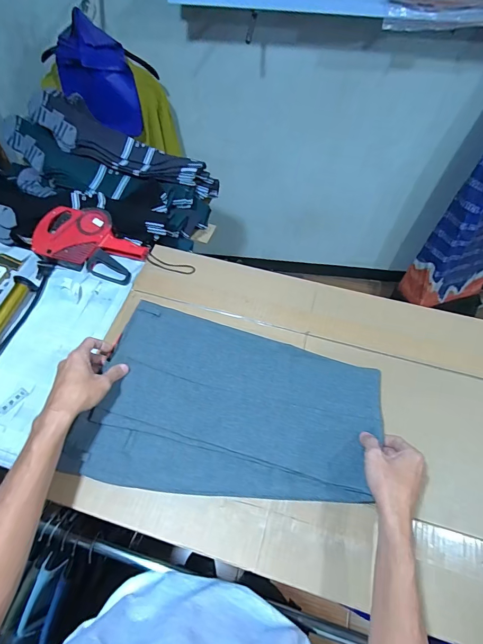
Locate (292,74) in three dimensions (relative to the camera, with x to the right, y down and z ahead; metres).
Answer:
(0.207, -1.009, 1.478)

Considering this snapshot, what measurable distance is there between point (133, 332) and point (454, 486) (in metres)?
0.57

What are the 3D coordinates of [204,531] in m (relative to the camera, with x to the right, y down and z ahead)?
(-0.054, 0.300, 0.519)

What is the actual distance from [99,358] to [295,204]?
150.2 centimetres

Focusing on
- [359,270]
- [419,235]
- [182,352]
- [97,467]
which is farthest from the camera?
[359,270]

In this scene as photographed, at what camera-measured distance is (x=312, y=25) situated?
1323mm

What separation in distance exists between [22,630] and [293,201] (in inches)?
71.25

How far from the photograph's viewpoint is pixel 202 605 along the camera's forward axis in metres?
0.43

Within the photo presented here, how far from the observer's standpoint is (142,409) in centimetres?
58.2

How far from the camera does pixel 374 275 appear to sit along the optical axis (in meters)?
2.05

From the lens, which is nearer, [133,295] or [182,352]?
[182,352]

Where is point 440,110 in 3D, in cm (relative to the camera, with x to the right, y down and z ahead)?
(82.3, -87.3, 149.3)

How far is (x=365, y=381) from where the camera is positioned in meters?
0.61

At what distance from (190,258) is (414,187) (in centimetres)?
142.5

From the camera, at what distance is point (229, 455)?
0.56m

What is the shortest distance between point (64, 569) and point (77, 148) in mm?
1005

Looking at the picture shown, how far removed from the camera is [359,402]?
586 millimetres

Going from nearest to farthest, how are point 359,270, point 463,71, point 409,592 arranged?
1. point 409,592
2. point 463,71
3. point 359,270

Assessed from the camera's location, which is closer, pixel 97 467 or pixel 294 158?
pixel 97 467

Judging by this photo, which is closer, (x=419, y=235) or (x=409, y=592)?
(x=409, y=592)

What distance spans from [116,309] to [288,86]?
132.5 cm

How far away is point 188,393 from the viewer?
1.947 feet

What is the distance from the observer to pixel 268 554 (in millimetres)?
503
